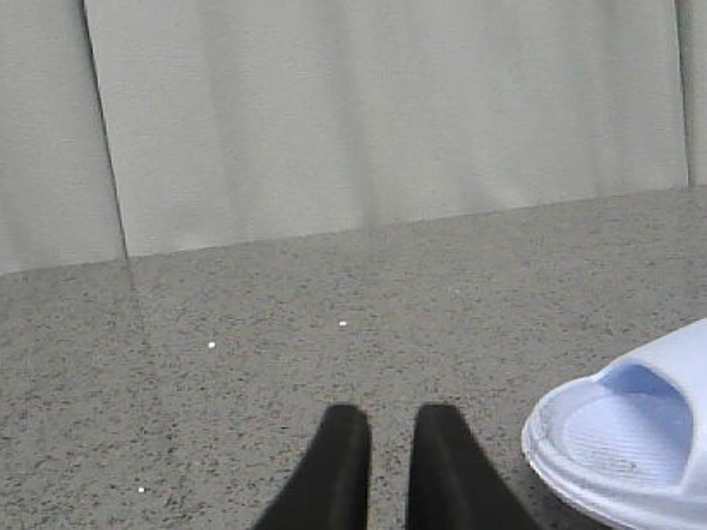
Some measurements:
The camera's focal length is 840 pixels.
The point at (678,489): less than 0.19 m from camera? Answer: no
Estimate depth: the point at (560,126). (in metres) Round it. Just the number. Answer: 0.62
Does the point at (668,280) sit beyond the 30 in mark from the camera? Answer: no
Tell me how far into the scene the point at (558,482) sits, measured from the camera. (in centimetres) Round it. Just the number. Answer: 27
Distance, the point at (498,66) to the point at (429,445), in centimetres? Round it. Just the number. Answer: 55
